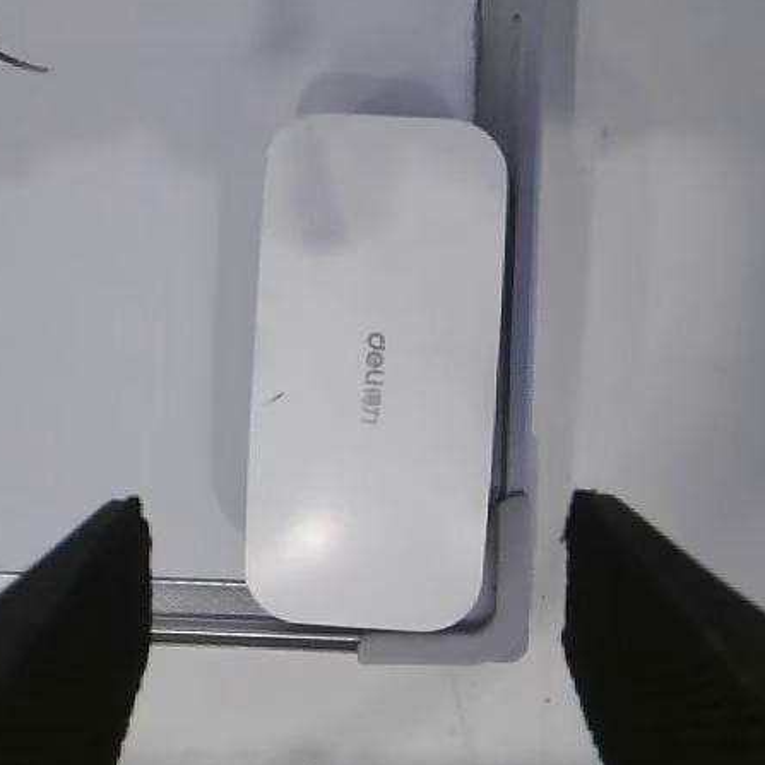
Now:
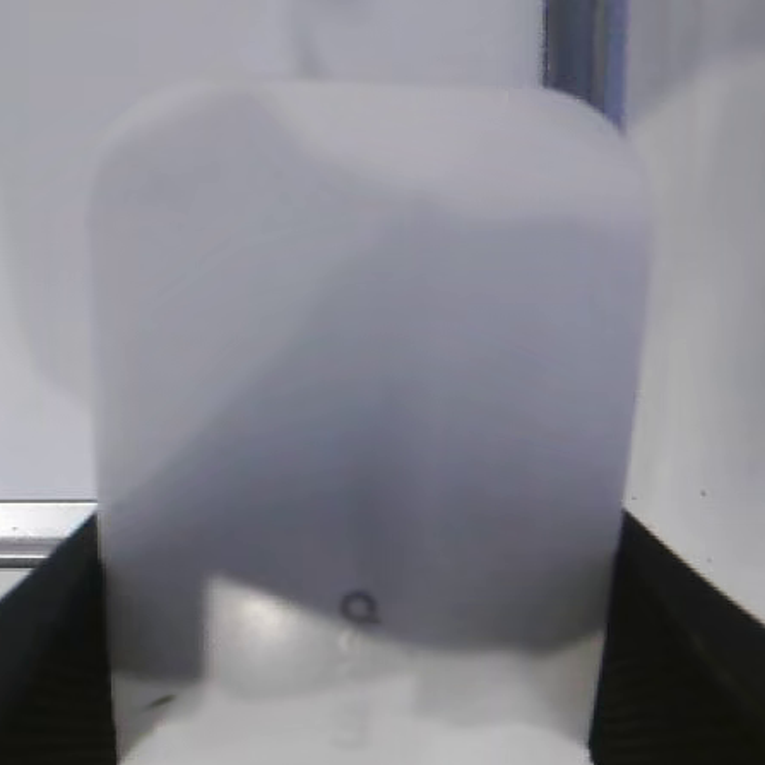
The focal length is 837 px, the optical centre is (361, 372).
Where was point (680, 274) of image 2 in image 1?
[573, 401]
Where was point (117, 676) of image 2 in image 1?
on the gripper
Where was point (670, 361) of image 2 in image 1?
[566, 476]
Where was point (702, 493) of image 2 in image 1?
hidden
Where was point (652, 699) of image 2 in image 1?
on the gripper
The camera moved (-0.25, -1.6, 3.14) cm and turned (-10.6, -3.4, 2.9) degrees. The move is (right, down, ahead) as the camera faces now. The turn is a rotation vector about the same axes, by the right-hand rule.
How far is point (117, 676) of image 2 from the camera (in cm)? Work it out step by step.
Match in image 1: it moves with the camera, so can't triangulate
Estimated depth ~ 10.0 cm
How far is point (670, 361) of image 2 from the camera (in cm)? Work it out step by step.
Match in image 1: (566, 476)
Lens distortion: small
Without the rotation = (566, 476) rotated by (10.6, 3.4, -2.9) degrees = (620, 309)
Disparity in y = 309 - 361 = -52 px
Pixels from centre = 309 - 372 = -63 px
Depth = (focal length * move down - pixels from centre * move ahead) / disparity = (837 * (-1.6) - (-63) * 3.14) / (-52) = (-1339.2 - (-197.82)) / (-52) = -1141.38 / (-52) = 21.9 cm
